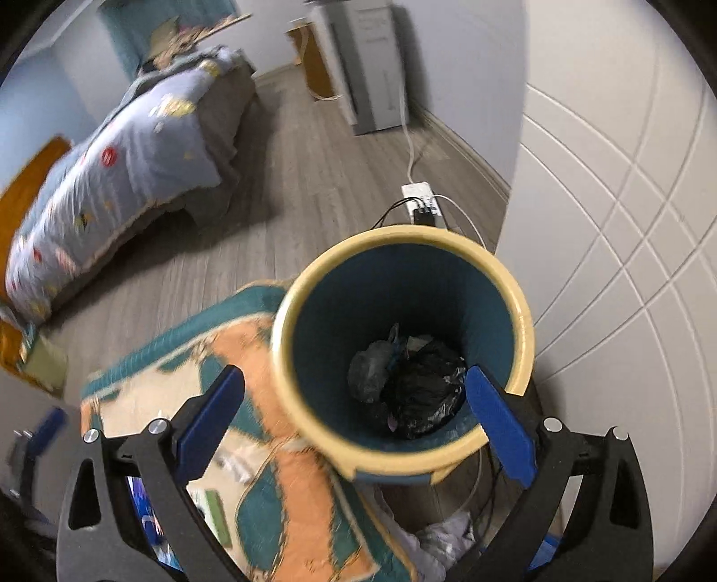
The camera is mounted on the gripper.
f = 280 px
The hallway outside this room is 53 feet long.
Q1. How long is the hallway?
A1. 53 feet

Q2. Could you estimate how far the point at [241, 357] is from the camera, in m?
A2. 0.297

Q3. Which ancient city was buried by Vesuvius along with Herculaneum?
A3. Pompeii was buried by the eruption of Vesuvius in AD 79.

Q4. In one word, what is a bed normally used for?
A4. Sleeping

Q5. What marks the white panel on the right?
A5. Crossing curved grooves

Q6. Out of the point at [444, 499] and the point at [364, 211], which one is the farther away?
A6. point at [364, 211]

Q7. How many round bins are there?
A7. Just one

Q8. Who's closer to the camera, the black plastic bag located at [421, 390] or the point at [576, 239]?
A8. point at [576, 239]

